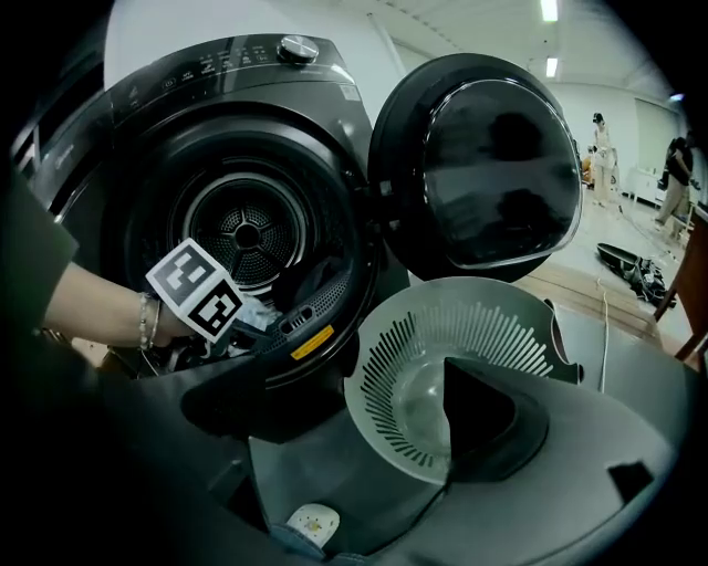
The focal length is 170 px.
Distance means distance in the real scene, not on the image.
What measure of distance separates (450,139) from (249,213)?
67.2cm

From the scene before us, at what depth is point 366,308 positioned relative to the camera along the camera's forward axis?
0.364m

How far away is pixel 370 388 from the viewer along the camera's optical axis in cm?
29.5

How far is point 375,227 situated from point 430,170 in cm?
13.1

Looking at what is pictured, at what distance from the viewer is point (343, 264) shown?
0.373 m

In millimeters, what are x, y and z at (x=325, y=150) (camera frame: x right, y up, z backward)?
(-46, 208, -226)

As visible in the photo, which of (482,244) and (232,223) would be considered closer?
(482,244)

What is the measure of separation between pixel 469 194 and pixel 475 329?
311 millimetres

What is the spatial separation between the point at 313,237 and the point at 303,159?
48.2 centimetres

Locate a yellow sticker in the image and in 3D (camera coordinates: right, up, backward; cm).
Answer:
(312, 343), at (-8.5, -12.9, -32.2)

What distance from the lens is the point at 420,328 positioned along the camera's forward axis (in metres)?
0.394

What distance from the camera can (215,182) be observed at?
0.428m

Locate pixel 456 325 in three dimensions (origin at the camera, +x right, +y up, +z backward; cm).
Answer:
(25.4, -11.4, -36.9)

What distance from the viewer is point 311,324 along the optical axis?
12.83 inches

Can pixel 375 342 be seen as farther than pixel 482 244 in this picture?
Yes

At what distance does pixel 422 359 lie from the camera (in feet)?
1.469

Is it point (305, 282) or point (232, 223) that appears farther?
point (232, 223)

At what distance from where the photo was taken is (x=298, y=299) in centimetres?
42.5
